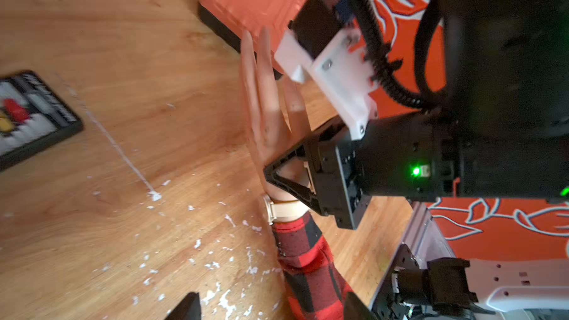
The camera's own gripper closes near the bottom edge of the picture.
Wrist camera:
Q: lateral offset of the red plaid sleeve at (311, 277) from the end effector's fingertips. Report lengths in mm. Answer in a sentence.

To line the gripper up with the red plaid sleeve at (311, 277), it needs to move 50 mm to the right.

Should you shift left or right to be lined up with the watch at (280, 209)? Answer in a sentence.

From the hand's current position, the watch at (280, 209) is to the right.

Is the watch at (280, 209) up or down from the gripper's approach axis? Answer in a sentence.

For pointing at the watch at (280, 209), the required vertical shift in the gripper's own frame is down.

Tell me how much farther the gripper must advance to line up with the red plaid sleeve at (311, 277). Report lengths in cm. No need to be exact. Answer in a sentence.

The forward offset of the red plaid sleeve at (311, 277) from the gripper's fingertips along the gripper's axis is 12 cm.

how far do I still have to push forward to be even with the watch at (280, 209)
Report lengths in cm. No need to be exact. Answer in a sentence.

To be level with the watch at (280, 209), the gripper must still advance 15 cm.

